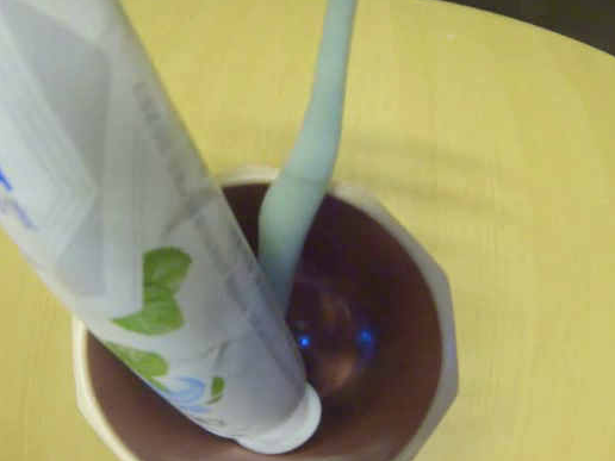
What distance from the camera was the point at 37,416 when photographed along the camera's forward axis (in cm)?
16.0

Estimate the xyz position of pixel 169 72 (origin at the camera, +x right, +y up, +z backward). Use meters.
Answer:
(-0.100, 0.137, -0.250)

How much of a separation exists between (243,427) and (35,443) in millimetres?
201

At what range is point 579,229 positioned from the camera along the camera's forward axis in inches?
8.13

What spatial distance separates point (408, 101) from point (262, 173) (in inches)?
7.95

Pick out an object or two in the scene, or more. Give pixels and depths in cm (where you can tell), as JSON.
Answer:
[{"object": "wooden desktop", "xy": [595, 301], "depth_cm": 18.8}, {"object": "white toothpaste tube", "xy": [82, 170]}]

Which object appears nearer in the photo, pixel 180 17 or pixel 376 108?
pixel 376 108

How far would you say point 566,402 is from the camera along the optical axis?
16.6 centimetres

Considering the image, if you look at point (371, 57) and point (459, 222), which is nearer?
point (459, 222)

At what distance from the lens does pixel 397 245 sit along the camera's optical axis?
7.8 cm

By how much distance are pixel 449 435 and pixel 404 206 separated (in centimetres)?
14.5

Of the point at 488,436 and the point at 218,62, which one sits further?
the point at 218,62

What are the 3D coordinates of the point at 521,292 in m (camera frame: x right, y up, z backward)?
(0.124, -0.037, -0.193)

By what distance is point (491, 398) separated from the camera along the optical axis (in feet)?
0.560

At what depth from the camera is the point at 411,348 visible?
8.1 centimetres

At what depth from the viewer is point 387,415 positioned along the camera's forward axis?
77 millimetres

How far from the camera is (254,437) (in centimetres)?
7.2

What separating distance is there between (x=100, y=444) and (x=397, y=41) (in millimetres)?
375
